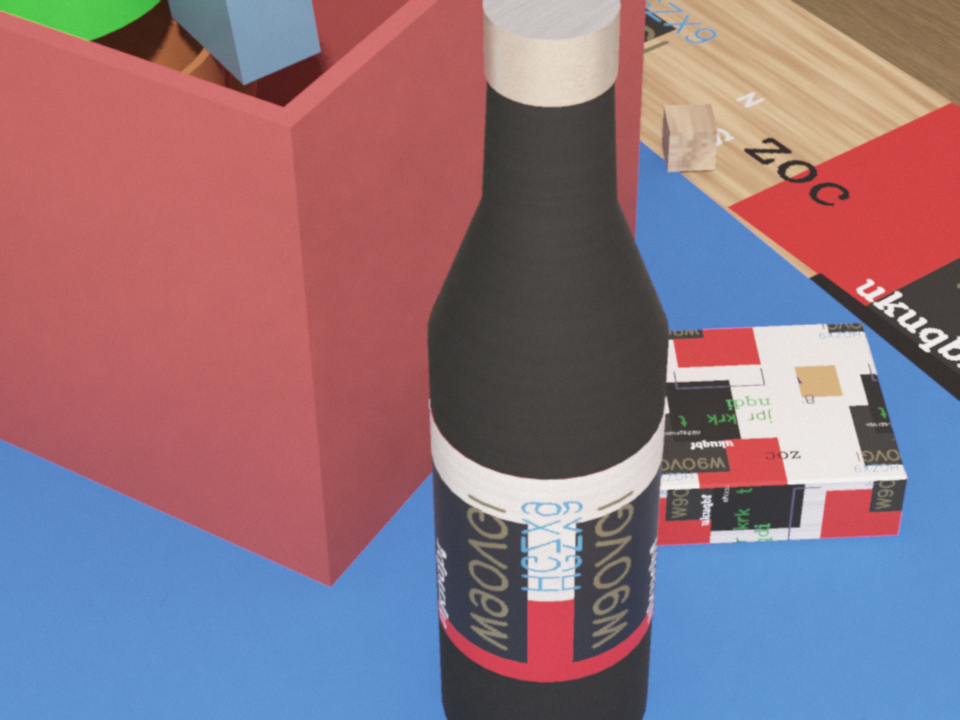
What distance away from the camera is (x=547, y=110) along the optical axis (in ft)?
1.499

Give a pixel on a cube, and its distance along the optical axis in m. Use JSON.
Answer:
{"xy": [689, 137], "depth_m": 0.790}

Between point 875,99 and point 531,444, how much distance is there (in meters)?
0.389

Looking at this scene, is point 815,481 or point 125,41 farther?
point 125,41

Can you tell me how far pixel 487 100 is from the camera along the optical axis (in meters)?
0.469

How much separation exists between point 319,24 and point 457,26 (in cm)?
20.0

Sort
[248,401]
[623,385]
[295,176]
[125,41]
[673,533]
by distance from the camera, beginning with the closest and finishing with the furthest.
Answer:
[623,385]
[295,176]
[248,401]
[673,533]
[125,41]

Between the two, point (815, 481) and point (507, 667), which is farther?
point (815, 481)

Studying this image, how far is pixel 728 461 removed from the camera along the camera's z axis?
64.1cm

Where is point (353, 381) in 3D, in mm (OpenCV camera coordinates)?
(-37, 6, 606)

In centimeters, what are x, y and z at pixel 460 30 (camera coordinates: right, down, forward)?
(-0.6, -9.3, 59.1)

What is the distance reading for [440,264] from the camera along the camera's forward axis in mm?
631

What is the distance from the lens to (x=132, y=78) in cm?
54.9

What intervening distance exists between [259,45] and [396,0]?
108 mm

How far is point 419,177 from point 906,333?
216mm

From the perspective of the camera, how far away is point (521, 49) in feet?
1.468

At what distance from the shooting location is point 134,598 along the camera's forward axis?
63.7 cm

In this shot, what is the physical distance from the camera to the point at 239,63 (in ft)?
2.149
